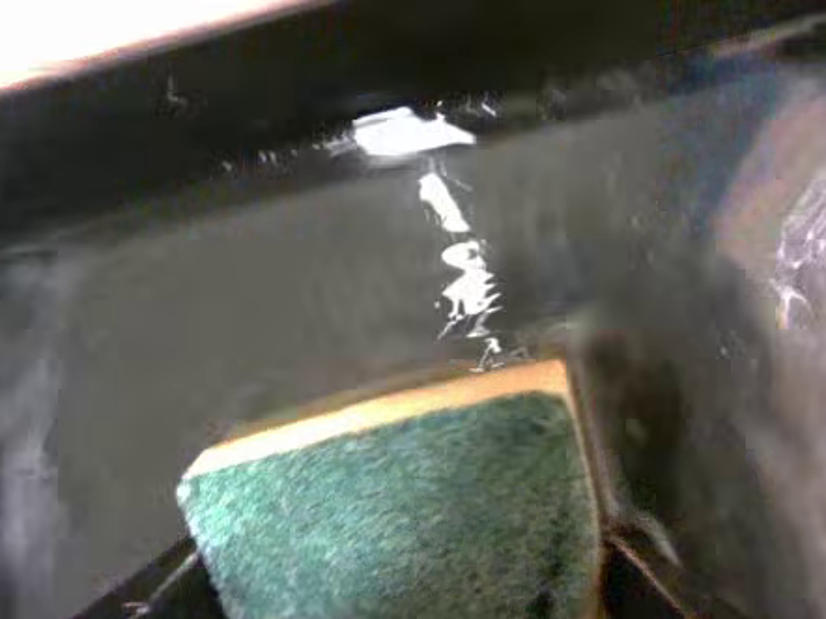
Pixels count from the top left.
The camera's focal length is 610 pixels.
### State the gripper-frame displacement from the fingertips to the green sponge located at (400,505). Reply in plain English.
In the tool frame, the green sponge located at (400,505) is offset from the fingertips by 0.1 cm to the left, 1.8 cm up and 0.9 cm back.

